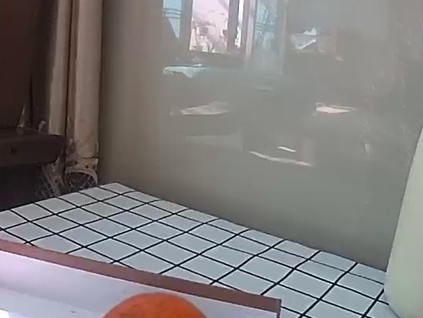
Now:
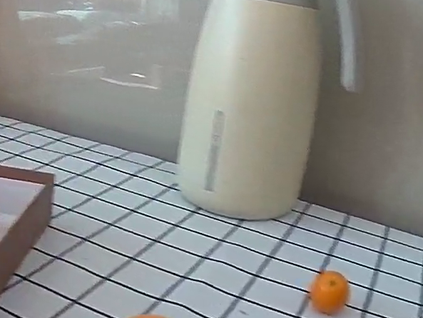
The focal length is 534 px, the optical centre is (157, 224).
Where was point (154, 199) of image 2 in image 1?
[365, 316]
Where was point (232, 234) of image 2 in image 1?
out of view
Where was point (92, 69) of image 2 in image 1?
[271, 154]
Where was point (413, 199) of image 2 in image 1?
out of view
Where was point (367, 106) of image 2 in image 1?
out of view
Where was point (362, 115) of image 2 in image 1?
out of view
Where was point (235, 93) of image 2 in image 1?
out of view
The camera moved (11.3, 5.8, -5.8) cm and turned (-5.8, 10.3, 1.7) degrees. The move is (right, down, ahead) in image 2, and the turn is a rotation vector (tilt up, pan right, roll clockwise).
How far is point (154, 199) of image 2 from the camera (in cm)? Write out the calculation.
In image 1: (365, 316)
Lens distortion: too large to triangulate
Estimated depth ≈ 55.6 cm
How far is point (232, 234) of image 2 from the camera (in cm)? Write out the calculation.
In image 1: out of view, so can't triangulate
Estimated depth ≈ 50.3 cm
